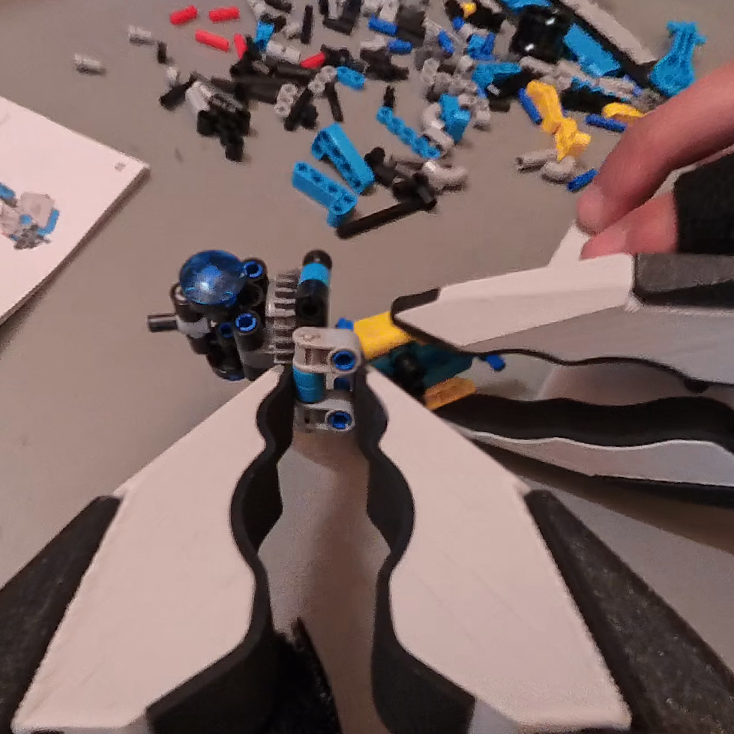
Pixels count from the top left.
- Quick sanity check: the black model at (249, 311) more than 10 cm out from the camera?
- Yes
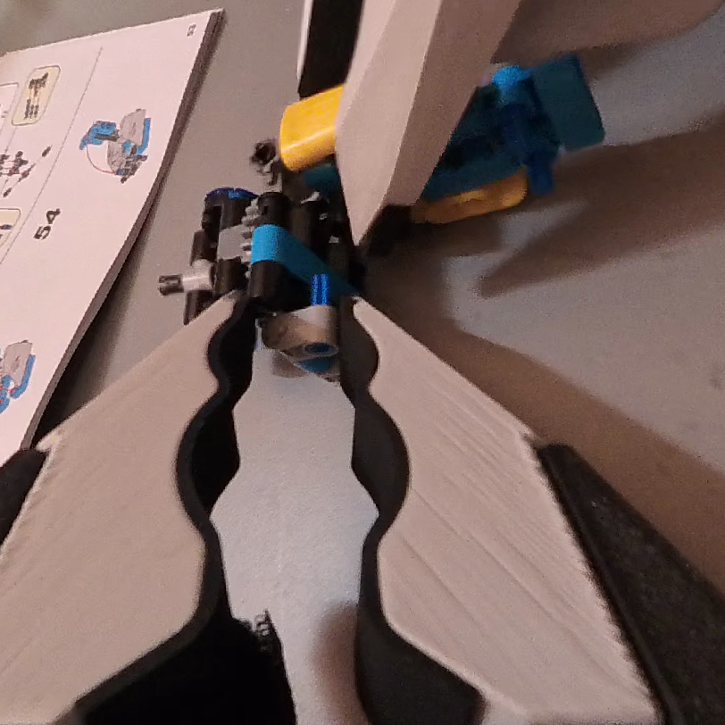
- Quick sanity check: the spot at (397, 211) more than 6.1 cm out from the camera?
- Yes
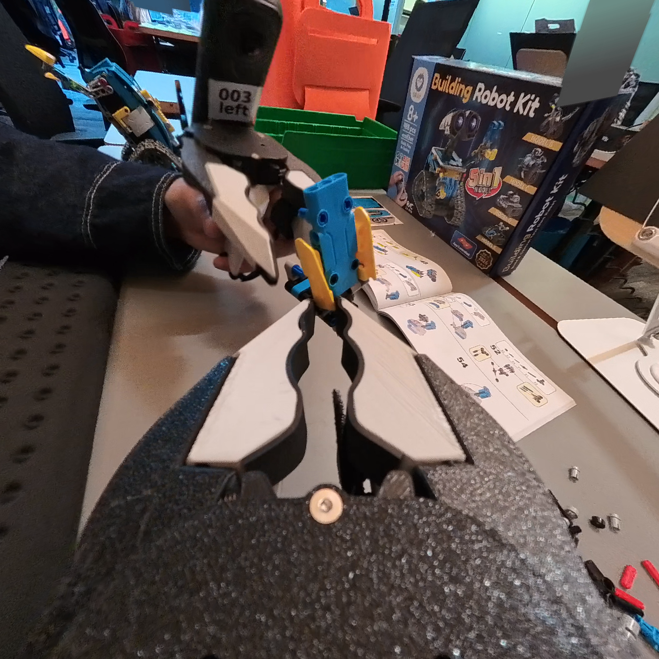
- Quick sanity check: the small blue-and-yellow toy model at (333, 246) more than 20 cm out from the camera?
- No
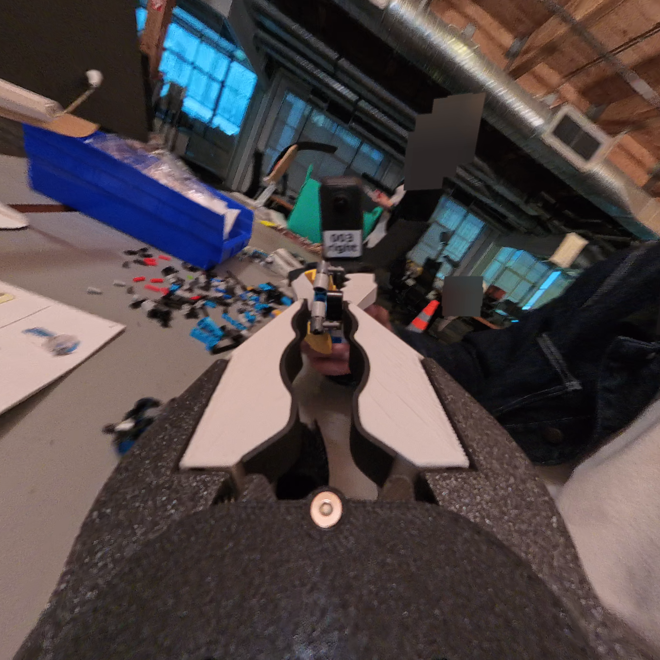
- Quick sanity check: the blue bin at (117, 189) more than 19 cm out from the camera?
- Yes
